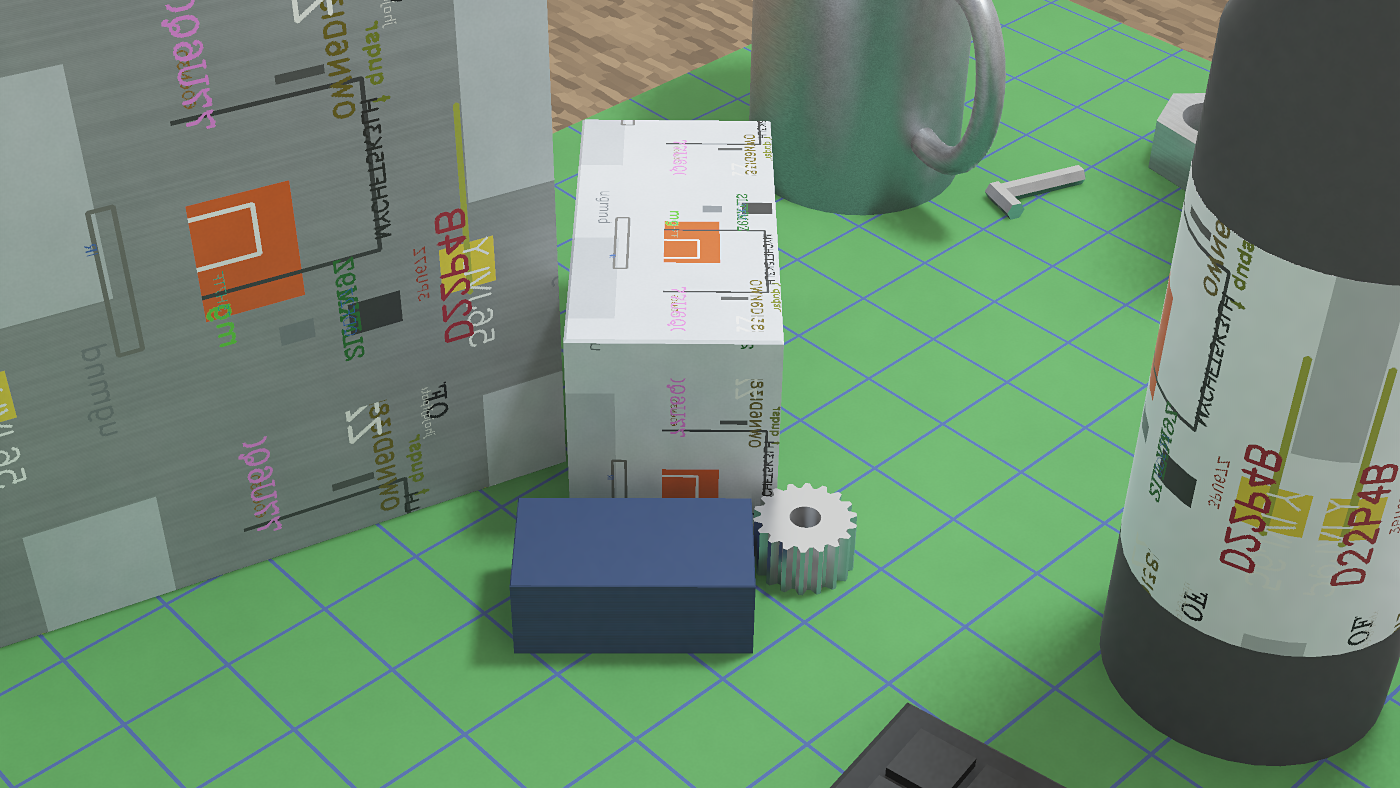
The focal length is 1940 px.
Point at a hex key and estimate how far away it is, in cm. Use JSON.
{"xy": [1031, 187], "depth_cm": 70.5}
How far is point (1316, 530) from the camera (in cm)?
44.8
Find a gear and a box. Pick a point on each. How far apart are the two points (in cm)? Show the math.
Gear: at (804, 538), depth: about 53.9 cm
Box: at (674, 312), depth: about 53.6 cm
Difference across the image: about 7.2 cm
Depth difference = 53.9 - 53.6 = 0.3 cm
Total distance = sqrt(difference across the image^2 + depth difference^2) = sqrt(7.2^2 + 0.3^2) = 7.2 cm
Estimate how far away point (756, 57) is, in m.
0.690
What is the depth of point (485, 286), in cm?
53.5
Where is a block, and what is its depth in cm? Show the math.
Position in the image: (633, 576)
Edge pixels: (511, 576), (754, 576)
Span in pixels = 754 - 511 = 243 px
Real span: about 6.4 cm
Distance from the camera = focal length * real span / span in pixels = 1940 * 6.4 / 243 = 51.1 cm
